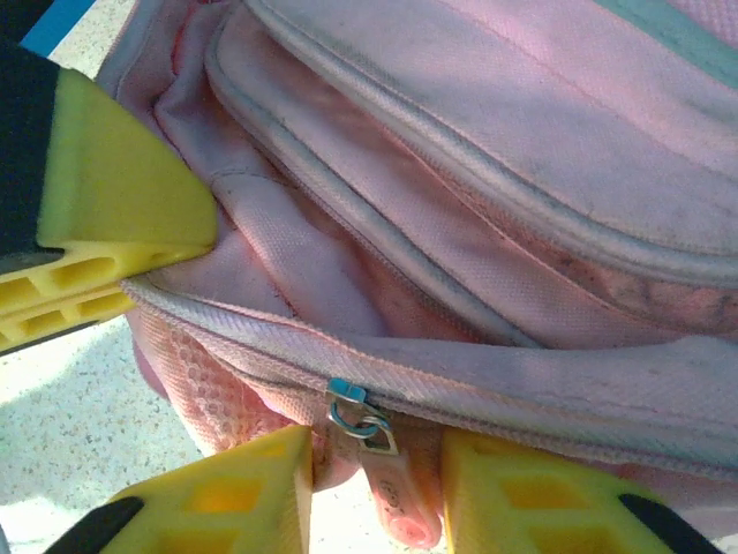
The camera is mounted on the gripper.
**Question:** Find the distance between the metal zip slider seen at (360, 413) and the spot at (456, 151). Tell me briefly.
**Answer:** I'd say 5.3 centimetres.

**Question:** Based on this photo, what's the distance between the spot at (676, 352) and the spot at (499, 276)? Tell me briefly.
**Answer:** About 3.2 centimetres.

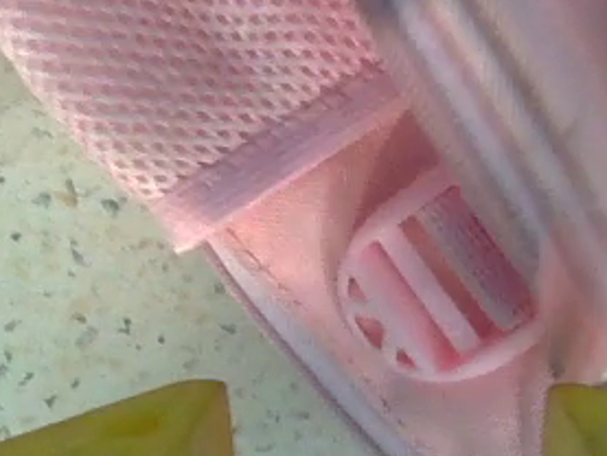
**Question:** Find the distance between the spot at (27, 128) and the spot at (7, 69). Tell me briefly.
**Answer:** I'd say 1.4 centimetres.

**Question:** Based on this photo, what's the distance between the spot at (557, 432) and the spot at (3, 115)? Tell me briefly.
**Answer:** About 14.7 centimetres.

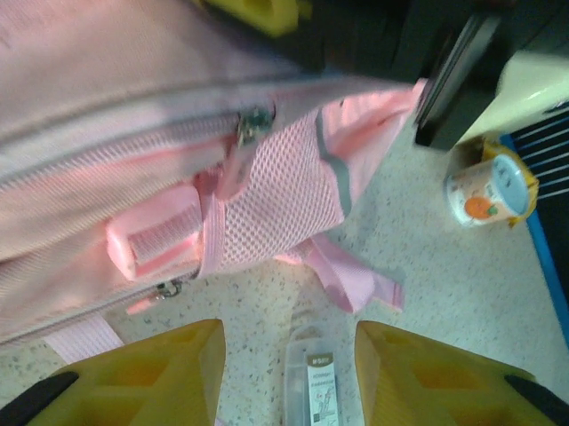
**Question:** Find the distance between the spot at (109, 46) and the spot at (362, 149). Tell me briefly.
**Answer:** I'd say 14.3 centimetres.

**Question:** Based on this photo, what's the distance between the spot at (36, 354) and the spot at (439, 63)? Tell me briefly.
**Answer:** About 22.2 centimetres.

